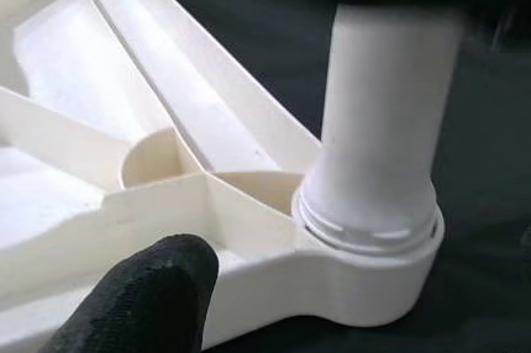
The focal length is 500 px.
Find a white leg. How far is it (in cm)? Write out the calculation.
Position in the image: (366, 200)
Opposite edges: (323, 124), (437, 138)
Span in pixels = sqrt((437 - 323)**2 + (138 - 124)**2) = 115 px
True span ~ 3.7 cm
Depth = focal length * true span / span in pixels = 500 * 3.7 / 115 = 16.1 cm
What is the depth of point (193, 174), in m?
0.189
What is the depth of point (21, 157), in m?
0.247
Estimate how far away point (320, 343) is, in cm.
19.1
